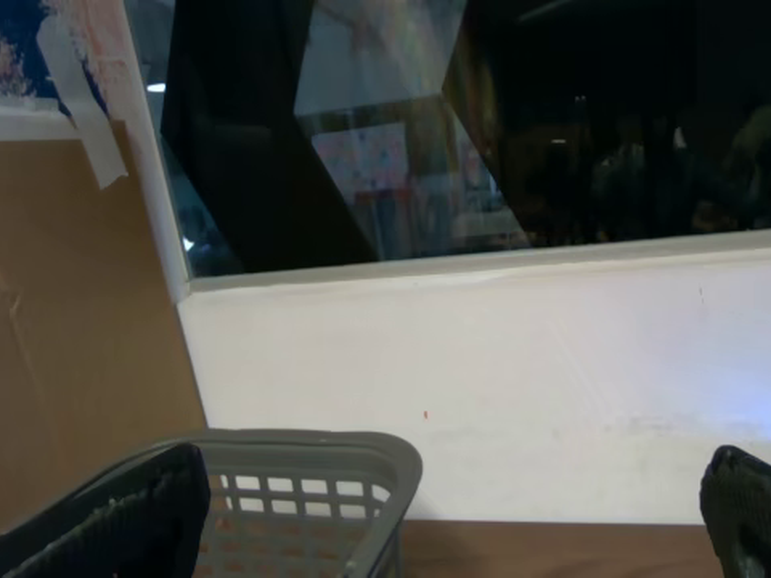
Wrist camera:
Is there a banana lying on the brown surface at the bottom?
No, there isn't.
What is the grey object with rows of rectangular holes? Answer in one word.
Basket
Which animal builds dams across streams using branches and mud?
The beaver
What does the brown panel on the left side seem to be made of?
It seems to be made of cardboard.
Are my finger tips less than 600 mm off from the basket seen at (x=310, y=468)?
Yes
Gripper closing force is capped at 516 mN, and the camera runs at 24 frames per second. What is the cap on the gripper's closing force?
516 mN
